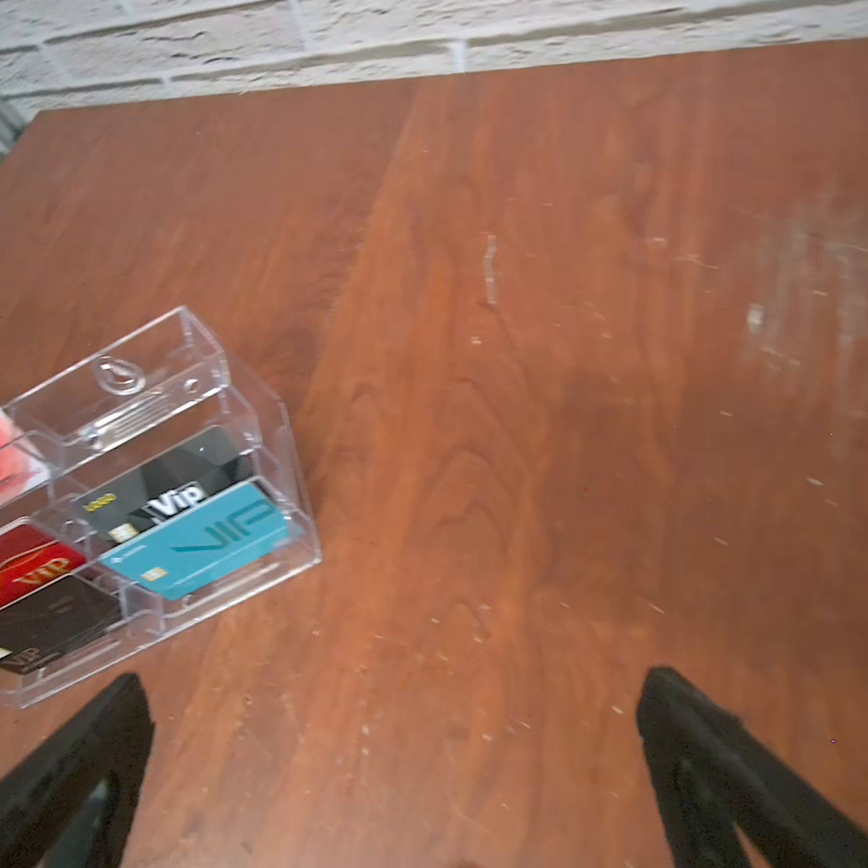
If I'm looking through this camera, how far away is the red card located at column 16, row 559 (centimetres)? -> 25.4 cm
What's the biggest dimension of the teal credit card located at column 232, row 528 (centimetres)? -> 8.5 cm
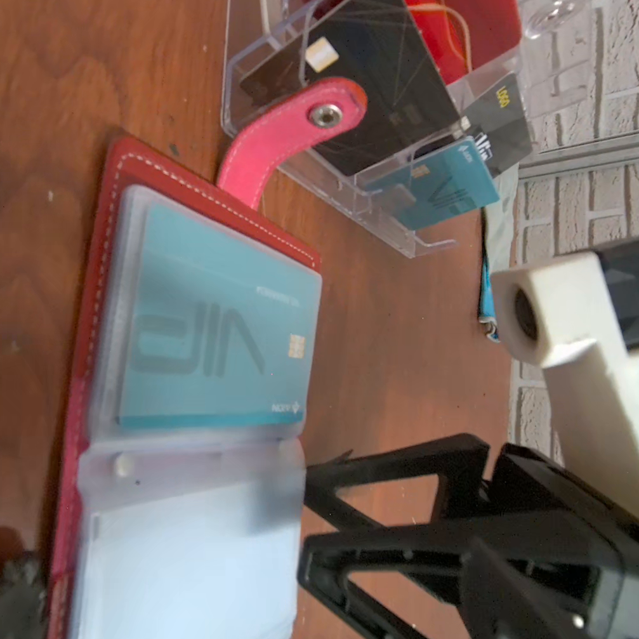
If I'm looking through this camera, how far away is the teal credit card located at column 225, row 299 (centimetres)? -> 13.5 cm
